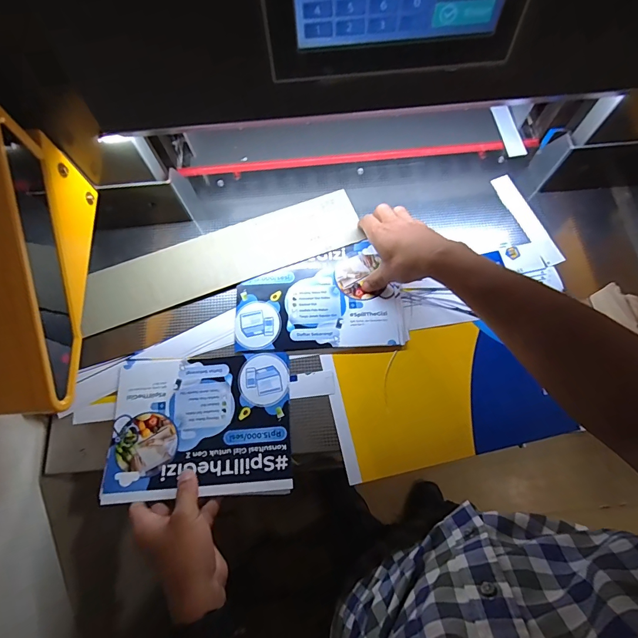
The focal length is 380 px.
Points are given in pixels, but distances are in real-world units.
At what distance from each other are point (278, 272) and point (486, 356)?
0.939 ft

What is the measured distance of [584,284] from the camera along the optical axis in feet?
1.990

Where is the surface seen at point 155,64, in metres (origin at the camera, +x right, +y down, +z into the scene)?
(-0.198, -0.309, 0.464)

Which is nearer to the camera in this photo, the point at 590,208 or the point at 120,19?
the point at 120,19

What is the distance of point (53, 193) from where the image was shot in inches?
15.71

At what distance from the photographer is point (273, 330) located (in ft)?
1.623

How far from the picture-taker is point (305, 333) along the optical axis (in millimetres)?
493

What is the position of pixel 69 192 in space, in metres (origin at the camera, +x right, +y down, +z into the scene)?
(-0.280, -0.141, 0.429)

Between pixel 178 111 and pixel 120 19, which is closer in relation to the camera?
pixel 120 19

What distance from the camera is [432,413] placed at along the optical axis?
18.36 inches

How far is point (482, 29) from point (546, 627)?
0.433m

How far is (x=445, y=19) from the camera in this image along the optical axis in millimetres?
292

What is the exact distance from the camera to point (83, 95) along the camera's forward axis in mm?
447

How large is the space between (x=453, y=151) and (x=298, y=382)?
430mm

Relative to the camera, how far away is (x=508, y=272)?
0.352 meters

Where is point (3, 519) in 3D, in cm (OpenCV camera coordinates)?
(-33.2, 21.1, 40.3)

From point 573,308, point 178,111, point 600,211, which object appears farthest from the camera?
point 600,211

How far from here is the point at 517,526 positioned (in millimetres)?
381

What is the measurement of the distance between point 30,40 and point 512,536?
707 mm

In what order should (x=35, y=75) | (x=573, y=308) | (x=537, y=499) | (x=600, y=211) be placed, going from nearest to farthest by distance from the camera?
1. (x=573, y=308)
2. (x=35, y=75)
3. (x=600, y=211)
4. (x=537, y=499)

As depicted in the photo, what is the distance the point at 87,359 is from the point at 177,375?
0.190m

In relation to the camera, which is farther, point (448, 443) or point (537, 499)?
point (537, 499)

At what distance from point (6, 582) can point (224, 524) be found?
16.23 inches
